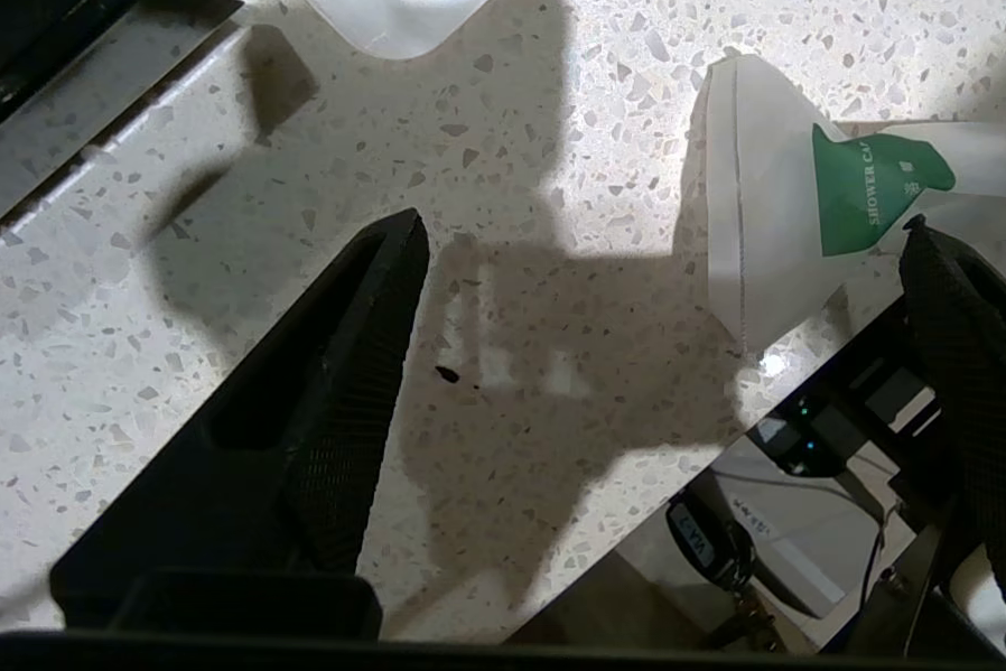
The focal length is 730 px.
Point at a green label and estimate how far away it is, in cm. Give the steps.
Position in the image: (881, 168)
Endpoints: (818, 190), (954, 178)
Apparent size = √((954 - 818)² + (190 - 178)²) = 137 px
Actual size ≈ 2.7 cm
Depth = focal length × actual size / apparent size = 730 × 2.7 / 137 = 14.4 cm
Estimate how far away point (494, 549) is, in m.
0.200
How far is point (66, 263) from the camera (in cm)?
16.1
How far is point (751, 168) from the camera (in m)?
0.156
